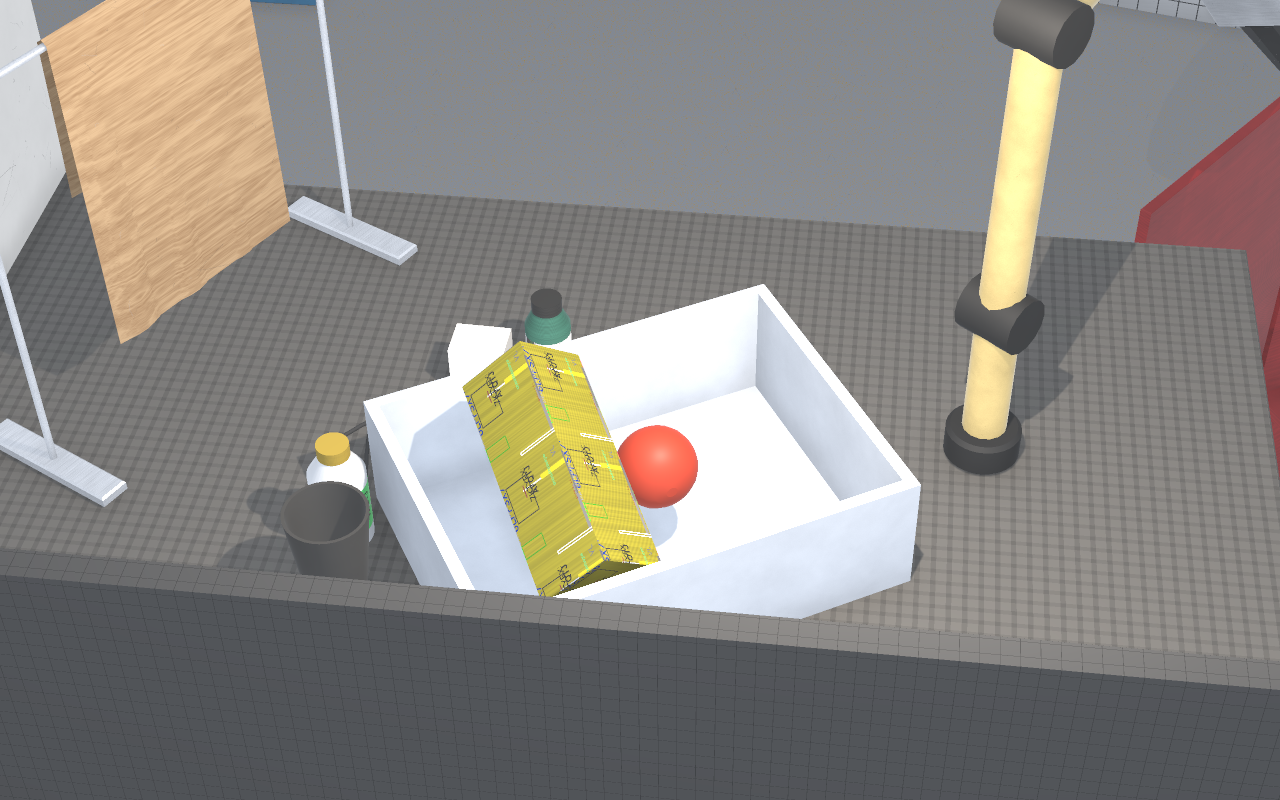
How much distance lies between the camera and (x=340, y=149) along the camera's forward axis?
6.975ft

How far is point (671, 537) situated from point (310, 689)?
716 millimetres

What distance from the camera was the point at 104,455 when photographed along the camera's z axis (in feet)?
6.405

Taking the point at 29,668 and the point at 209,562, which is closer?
the point at 29,668

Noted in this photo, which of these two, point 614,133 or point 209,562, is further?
point 614,133

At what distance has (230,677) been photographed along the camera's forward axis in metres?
1.180

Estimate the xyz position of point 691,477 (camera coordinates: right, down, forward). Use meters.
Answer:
(0.045, 0.067, 1.769)

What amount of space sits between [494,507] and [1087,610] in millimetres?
543

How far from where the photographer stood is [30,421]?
198.9 centimetres

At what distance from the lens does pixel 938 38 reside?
410.8 cm

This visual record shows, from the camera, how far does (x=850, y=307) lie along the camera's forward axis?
6.899 feet

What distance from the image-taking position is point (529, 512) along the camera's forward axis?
1.700 m

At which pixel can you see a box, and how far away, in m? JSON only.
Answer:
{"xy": [558, 469], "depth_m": 1.686}

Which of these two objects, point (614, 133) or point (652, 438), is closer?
point (652, 438)

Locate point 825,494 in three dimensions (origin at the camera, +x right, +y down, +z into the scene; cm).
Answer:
(17.2, 8.8, 189.7)

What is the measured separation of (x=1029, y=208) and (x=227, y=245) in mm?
791

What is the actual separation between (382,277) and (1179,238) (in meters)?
0.937

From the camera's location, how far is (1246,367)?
2026 millimetres
